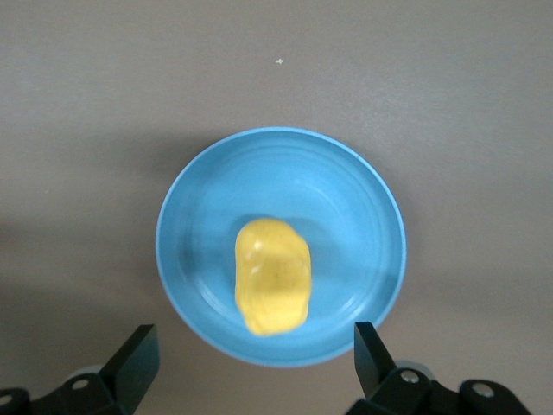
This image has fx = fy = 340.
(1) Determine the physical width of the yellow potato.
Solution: about 5.6 cm
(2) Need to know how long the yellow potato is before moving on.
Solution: about 8.9 cm
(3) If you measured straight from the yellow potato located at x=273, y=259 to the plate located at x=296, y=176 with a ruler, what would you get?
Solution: about 7.0 cm
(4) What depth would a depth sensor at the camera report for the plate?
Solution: about 26.9 cm
